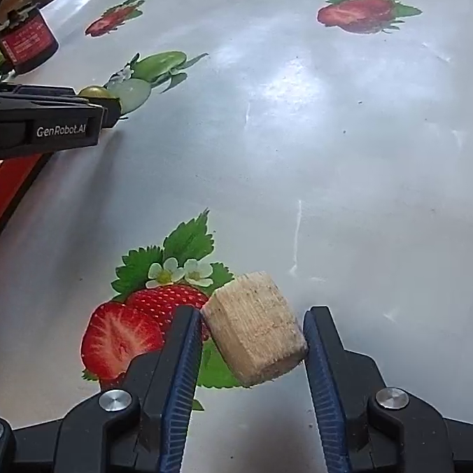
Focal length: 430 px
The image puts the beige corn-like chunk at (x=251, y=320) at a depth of 4.3 inches.
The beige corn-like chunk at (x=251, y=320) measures 0.9 inches across.
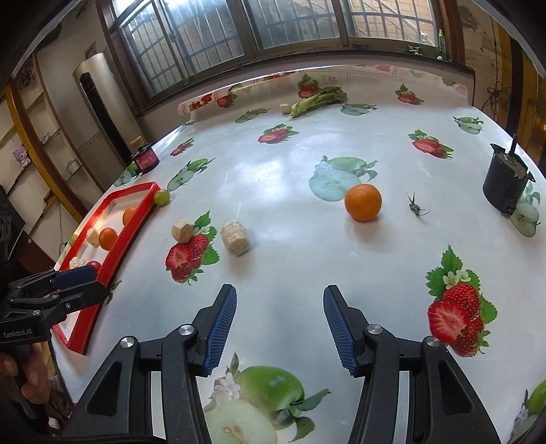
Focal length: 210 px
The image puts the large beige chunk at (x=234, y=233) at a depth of 7.3 inches.
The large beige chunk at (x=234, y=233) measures 0.9 inches across.
